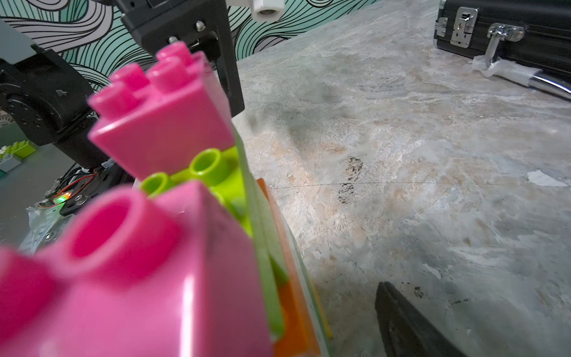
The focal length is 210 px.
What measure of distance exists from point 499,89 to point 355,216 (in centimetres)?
22.2

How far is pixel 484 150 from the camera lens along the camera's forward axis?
0.187 m

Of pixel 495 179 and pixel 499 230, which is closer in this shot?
pixel 499 230

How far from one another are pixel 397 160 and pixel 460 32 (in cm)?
21.2

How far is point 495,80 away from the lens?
23.8cm

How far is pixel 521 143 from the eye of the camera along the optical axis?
0.181 m

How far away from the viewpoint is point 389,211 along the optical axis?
17.5 cm

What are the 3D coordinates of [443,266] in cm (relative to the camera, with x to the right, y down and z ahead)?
(10.6, 5.5, 14.0)

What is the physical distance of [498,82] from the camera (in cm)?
23.4

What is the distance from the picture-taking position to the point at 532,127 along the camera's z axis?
18.7 cm

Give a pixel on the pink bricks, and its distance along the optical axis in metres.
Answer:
(166, 127), 0.059 metres

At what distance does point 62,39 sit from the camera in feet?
1.650

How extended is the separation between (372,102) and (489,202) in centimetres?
16.7

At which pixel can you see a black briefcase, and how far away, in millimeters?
[519,32], 211 millimeters

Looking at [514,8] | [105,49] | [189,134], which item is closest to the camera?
[189,134]

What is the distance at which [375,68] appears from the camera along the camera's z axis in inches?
13.15

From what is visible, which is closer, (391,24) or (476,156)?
(476,156)

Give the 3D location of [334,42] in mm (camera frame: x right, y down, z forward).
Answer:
(109, -280, 456)

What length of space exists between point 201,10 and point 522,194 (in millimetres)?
266
